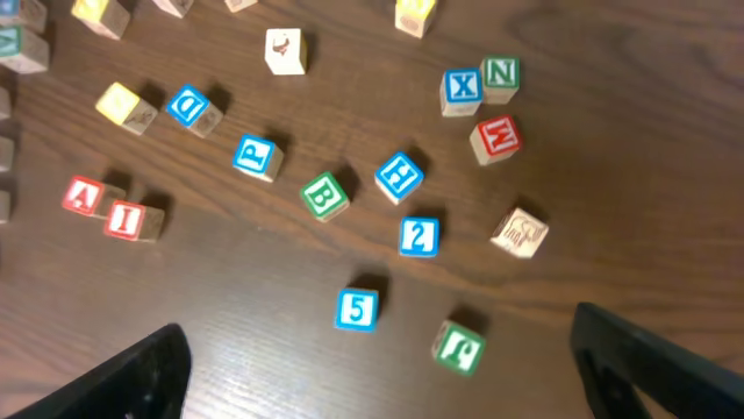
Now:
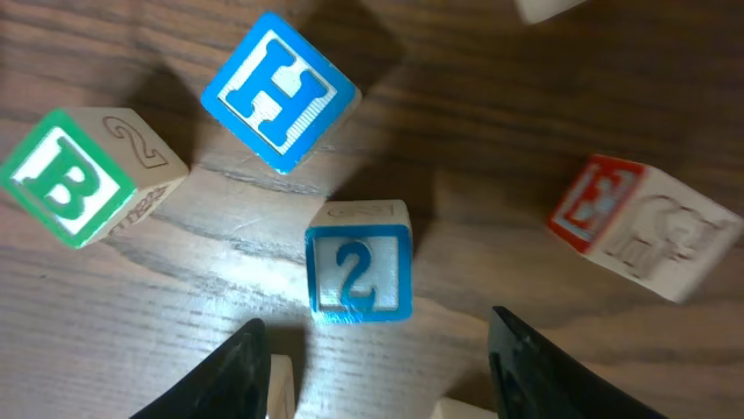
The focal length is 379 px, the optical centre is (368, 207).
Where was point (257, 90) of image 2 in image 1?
[393, 172]
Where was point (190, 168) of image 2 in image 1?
[351, 203]
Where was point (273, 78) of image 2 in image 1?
[399, 169]
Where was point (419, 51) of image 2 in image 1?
[442, 170]
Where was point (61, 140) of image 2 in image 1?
[326, 181]
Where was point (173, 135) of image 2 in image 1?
[347, 190]
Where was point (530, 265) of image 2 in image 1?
[485, 256]
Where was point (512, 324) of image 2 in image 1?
on the gripper
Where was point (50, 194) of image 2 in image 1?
[316, 198]
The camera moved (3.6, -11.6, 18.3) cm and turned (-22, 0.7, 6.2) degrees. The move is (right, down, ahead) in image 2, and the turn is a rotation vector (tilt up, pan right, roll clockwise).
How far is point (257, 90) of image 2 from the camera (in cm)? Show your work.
In image 1: (393, 172)
Lens distortion: small
With the camera's turn undone = (393, 172) rotated by (22, -0.7, -6.2) degrees = (378, 9)
Disparity in x = 378 - 257 = 121 px
Pixels from centre = 378 - 368 = 10 px
Depth = (focal length × move right - pixels from centre × move ahead) / disparity = (379 × 3.6 - 10 × 18.3) / 121 = (1364.4 - 183) / 121 = 1181.4 / 121 = 9.8 cm
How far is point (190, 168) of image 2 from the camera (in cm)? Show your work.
In image 1: (351, 203)
Lens distortion: small
With the camera's turn undone = (351, 203) rotated by (22, -0.7, -6.2) degrees = (336, 52)
Disparity in x = 336 - 190 = 146 px
Pixels from centre = 336 - 368 = -32 px
Depth = (focal length × move right - pixels from centre × move ahead) / disparity = (379 × 3.6 - (-32) × 18.3) / 146 = (1364.4 - (-585.6)) / 146 = 1950 / 146 = 13.4 cm
